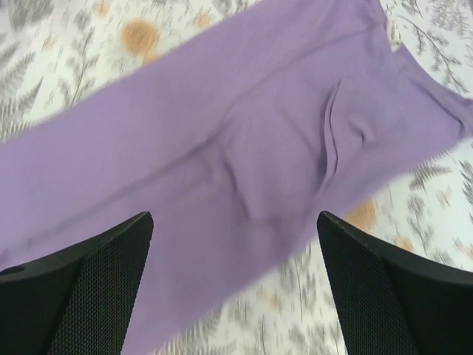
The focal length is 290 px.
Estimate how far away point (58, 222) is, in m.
0.280
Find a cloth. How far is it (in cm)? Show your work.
Position in the image: (291, 133)
Opposite edges: (154, 63), (285, 257)
Size in pixels = √((285 - 154)² + (257 - 63)²) = 234 px
Actual size ≈ 24.0 cm
Depth = focal length · actual size / size in pixels = 290 · 24.0 / 234 = 29.7 cm
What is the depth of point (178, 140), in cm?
29.4
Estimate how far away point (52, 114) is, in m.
0.293
